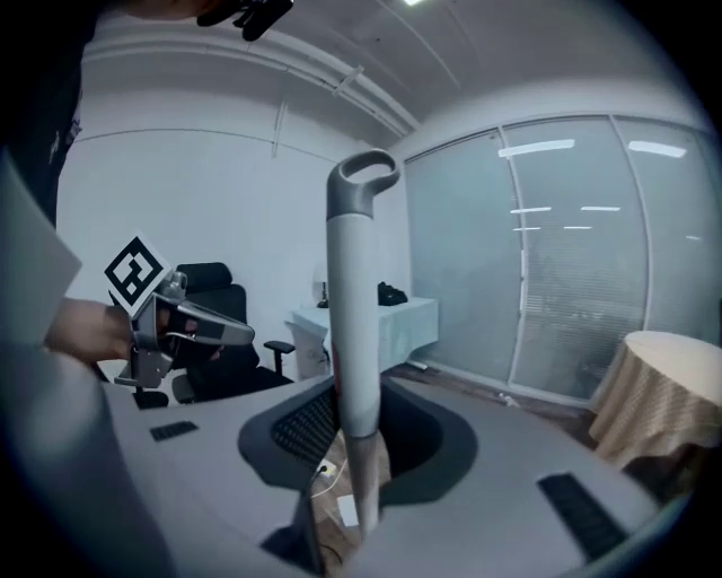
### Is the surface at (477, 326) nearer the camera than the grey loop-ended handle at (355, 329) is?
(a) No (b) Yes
a

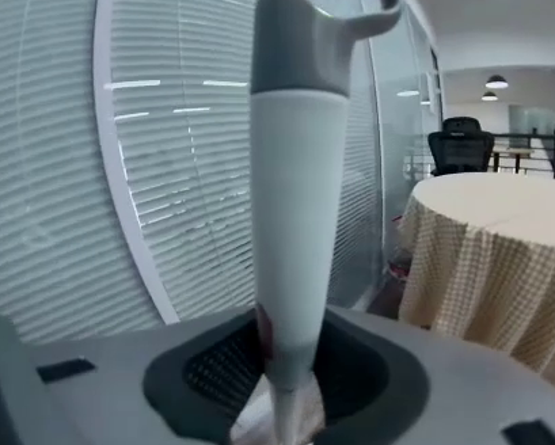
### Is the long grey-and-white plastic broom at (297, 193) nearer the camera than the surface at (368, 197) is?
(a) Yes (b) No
a

